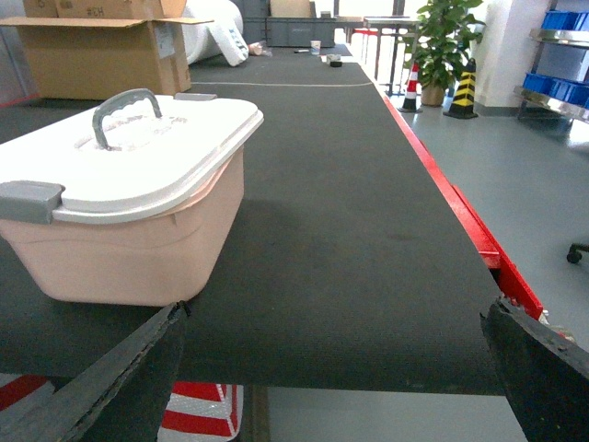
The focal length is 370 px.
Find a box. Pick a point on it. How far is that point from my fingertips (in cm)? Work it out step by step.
Where the fingertips would meet: at (332, 312), depth ≈ 10.1 cm
Box: at (121, 243), depth ≈ 34.4 cm
Forward = object depth - fingertip depth = 34.4 - 10.1 = 24.3 cm
Right of the fingertips ≈ -17.6 cm
Down from the fingertips ≈ -0.9 cm
Distance = √(forward² + right² + down²) = √(24.3² + (-17.6)² + (-0.9)²) = 30.0 cm
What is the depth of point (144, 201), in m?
0.298
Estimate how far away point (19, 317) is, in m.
0.413
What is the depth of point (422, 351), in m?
0.388
